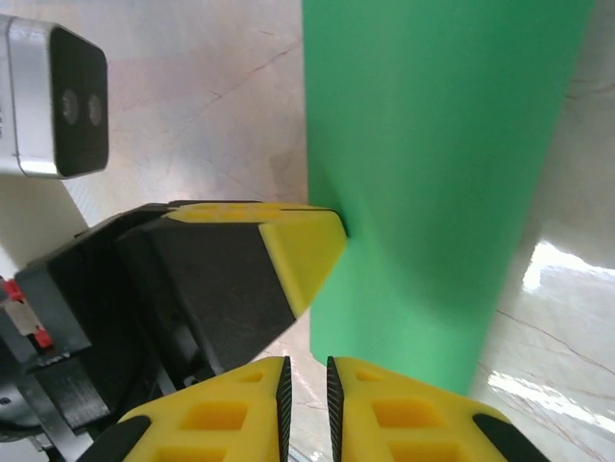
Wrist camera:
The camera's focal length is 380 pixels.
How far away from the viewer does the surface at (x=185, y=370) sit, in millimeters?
The surface at (x=185, y=370) sits about 134 millimeters away.
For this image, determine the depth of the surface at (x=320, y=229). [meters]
It's 0.136 meters away.
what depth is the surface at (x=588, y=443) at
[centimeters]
I'd say 11.6 centimeters.
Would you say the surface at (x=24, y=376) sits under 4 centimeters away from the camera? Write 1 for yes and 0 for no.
0
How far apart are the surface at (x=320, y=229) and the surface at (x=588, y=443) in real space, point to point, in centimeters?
It comes to 10.7 centimeters.
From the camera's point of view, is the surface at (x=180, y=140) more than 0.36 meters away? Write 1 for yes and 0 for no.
0
